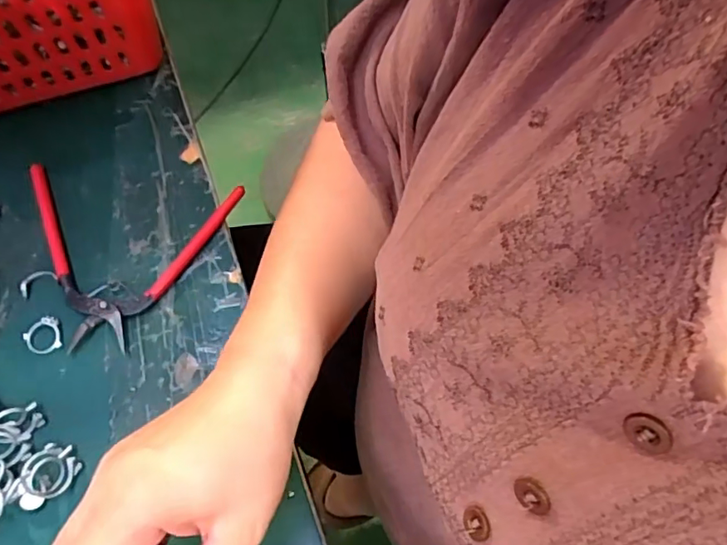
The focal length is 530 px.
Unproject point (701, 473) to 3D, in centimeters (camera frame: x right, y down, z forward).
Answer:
(9.2, 5.5, 14.3)

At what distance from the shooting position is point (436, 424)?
0.21 m

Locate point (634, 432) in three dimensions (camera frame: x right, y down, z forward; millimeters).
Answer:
(79, 47, 154)

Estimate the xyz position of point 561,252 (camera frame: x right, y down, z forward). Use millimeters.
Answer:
(64, -7, 171)

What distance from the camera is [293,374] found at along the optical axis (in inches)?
9.59

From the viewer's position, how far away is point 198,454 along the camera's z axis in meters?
0.21

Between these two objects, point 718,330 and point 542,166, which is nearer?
point 718,330

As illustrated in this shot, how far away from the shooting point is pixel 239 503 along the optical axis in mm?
210

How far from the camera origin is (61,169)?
0.40 m

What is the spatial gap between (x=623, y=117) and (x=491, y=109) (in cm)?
4.8

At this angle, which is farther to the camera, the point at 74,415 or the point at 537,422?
the point at 74,415

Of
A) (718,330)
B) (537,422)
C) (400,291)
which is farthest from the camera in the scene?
(400,291)

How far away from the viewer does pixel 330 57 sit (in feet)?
0.98

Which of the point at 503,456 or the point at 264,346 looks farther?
the point at 264,346

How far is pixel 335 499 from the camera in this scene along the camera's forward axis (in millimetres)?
719

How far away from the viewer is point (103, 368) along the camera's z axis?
33.0 cm

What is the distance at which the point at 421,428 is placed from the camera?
0.22 metres

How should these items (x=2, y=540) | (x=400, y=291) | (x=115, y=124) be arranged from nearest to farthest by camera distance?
1. (x=400, y=291)
2. (x=2, y=540)
3. (x=115, y=124)

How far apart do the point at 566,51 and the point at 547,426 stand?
125mm

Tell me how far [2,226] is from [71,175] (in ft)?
0.19

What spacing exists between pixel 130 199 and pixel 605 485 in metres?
0.35

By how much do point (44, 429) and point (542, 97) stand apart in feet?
1.06

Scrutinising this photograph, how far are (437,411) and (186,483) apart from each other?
0.10 meters
